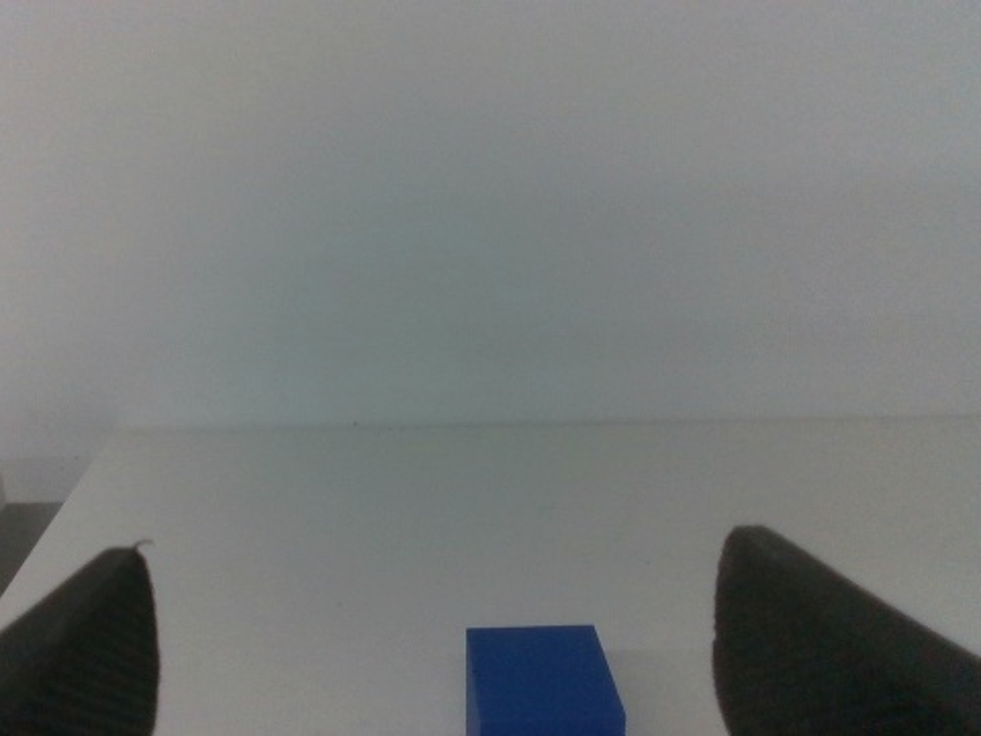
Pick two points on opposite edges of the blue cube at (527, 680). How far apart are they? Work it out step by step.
Real span ≈ 5.2 cm
Opposite edges: (469, 680), (612, 680)
Span in pixels = 612 - 469 = 143 px
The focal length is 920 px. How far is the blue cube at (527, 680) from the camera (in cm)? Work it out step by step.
Depth = focal length · real span / span in pixels = 920 · 5.2 / 143 = 33.5 cm
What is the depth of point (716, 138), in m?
0.580
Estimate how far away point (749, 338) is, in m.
0.631
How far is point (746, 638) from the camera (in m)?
0.108
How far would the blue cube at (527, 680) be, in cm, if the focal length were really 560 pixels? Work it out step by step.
Depth = focal length · real span / span in pixels = 560 · 5.2 / 143 = 20.4 cm
